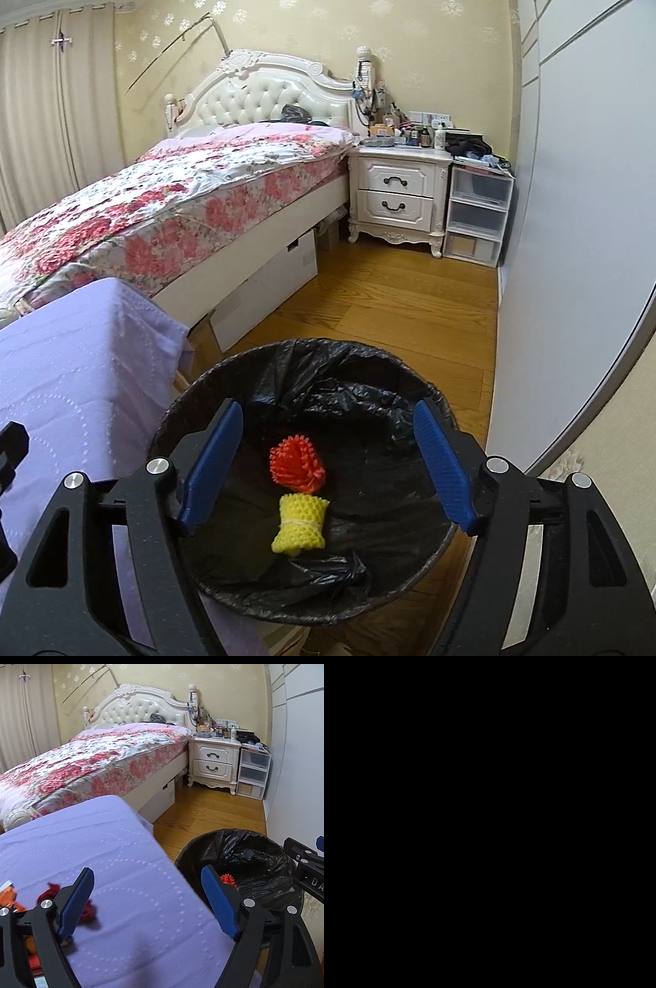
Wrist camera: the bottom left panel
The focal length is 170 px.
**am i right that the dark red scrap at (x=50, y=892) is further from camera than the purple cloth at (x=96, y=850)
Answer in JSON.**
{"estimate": false}

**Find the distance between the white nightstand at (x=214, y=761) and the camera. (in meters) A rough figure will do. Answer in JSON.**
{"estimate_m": 1.53}

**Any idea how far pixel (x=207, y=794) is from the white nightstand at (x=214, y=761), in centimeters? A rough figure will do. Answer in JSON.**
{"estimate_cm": 36}

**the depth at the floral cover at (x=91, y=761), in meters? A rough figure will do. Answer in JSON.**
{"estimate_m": 0.68}

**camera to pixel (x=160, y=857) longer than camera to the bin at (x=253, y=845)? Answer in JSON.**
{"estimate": false}

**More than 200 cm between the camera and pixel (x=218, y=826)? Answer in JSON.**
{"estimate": false}

